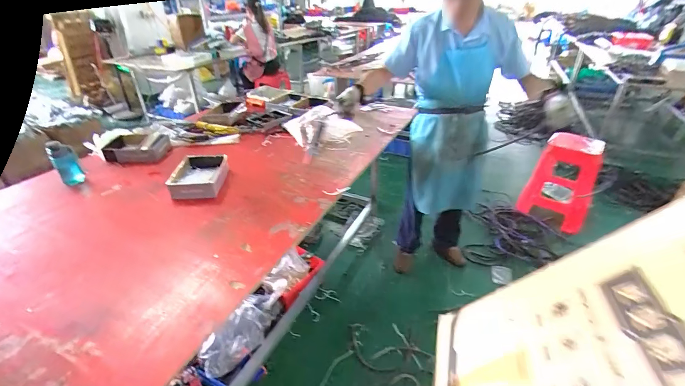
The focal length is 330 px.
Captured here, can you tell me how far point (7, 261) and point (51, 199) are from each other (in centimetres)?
36.1

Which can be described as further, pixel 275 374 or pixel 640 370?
pixel 275 374

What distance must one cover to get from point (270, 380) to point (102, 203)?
99.7 centimetres

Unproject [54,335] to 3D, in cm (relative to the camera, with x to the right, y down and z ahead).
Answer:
(-66.8, 32.9, 77.0)

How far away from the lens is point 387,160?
2917 millimetres

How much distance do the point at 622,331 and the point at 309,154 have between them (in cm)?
130.3

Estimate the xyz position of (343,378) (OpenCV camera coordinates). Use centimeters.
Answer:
(0.5, 81.7, 146.2)

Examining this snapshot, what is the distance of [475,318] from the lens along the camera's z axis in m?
0.583

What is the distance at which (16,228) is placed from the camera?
3.644ft

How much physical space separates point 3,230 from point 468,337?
144.2 cm

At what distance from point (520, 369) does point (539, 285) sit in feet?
0.467

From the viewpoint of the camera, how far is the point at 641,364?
1.017ft

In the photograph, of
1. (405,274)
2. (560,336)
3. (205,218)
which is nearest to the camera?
(560,336)

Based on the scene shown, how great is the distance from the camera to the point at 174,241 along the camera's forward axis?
109.3 centimetres

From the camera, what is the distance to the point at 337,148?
5.310 feet

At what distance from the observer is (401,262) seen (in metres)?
2.056

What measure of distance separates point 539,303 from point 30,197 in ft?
5.410

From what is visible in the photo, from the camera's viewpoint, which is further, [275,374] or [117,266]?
[275,374]

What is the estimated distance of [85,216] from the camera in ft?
3.929

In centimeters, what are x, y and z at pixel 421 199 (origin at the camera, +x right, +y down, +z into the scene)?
(45.6, 3.5, 191.9)

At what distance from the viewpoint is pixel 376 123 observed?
72.31 inches

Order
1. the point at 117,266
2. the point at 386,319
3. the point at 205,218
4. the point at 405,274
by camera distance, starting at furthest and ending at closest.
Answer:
1. the point at 405,274
2. the point at 386,319
3. the point at 205,218
4. the point at 117,266

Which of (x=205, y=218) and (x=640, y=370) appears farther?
(x=205, y=218)
